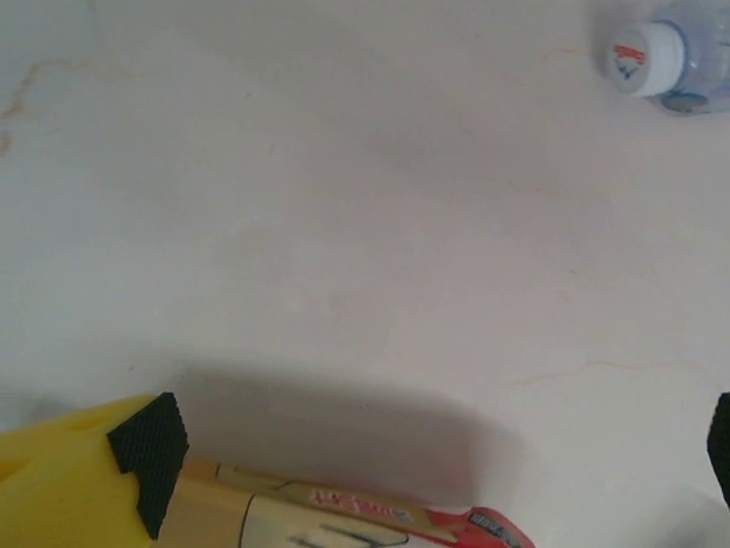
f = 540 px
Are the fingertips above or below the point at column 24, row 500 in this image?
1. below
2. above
2. above
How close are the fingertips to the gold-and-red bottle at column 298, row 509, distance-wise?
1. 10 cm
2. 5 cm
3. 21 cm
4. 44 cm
1. 10 cm
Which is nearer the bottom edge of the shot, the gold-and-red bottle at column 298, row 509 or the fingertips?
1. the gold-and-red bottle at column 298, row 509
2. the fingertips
1. the gold-and-red bottle at column 298, row 509
